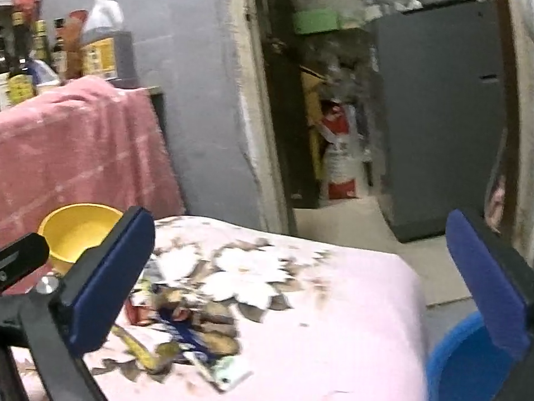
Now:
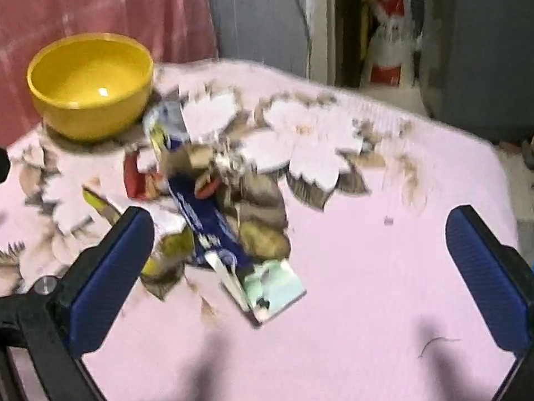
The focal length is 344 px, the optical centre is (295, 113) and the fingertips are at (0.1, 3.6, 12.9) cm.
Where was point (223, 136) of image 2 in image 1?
[189, 280]
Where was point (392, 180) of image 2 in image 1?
[308, 298]
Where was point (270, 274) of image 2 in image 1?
[228, 364]
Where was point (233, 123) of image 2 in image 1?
[195, 269]
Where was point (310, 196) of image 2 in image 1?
[252, 314]
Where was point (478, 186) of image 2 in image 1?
[379, 291]
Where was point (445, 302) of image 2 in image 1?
[343, 369]
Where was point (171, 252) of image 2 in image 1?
[164, 354]
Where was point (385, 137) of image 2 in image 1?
[304, 267]
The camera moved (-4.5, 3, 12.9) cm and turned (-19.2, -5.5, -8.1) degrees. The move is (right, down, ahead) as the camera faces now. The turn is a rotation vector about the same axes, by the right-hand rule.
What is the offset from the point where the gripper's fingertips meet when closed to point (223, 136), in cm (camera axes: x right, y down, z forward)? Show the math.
In image 1: (189, 280)
Lens distortion: too large to triangulate
Depth: about 30.2 cm
Right of the camera: about -6.5 cm
Down from the camera: about 2.0 cm
From the fingertips = (right, down, depth) - fingertips = (-6.5, 2.0, 30.2) - (0.1, 3.6, 12.9) = (-6.6, -1.6, 17.3) cm
Is that point where the fingertips would close? no
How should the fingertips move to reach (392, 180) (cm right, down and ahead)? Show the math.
In image 1: (308, 298)
Lens distortion: too large to triangulate
Depth: about 24.9 cm
Right of the camera: about 7.3 cm
Down from the camera: about 5.1 cm
From the fingertips = (right, down, depth) - fingertips = (7.3, 5.1, 24.9) - (0.1, 3.6, 12.9) = (7.2, 1.5, 12.0) cm
Is that point where the fingertips would close? no
